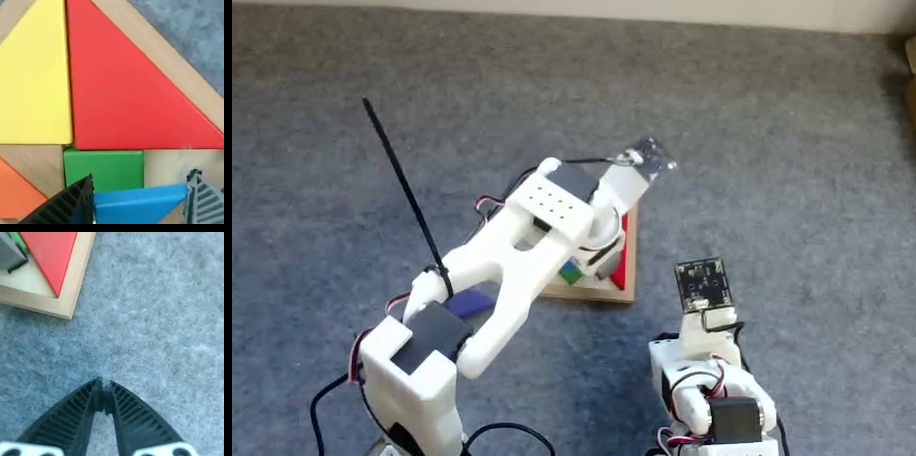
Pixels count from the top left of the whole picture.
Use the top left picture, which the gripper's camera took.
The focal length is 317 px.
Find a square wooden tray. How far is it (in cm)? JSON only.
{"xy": [203, 99], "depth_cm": 13.1}
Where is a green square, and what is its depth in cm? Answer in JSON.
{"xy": [103, 170], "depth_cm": 14.2}
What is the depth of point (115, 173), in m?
0.142
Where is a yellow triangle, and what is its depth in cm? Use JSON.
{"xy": [16, 84], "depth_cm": 13.5}
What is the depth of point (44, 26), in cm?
12.8
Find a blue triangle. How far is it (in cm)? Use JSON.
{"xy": [130, 212], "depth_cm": 12.3}
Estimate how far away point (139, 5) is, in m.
0.131
